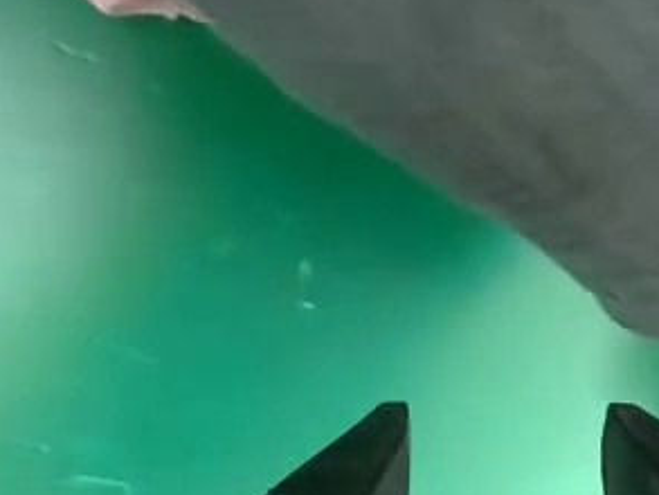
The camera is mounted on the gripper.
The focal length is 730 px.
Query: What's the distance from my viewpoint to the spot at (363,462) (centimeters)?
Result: About 8.1 centimeters.
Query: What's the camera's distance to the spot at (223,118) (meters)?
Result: I'd say 0.137 meters.
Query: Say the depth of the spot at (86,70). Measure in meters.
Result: It's 0.131 meters away.
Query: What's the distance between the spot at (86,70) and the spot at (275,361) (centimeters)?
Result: Around 6.0 centimeters, point to point.
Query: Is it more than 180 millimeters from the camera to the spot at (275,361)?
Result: nope
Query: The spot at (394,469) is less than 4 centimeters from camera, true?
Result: nope
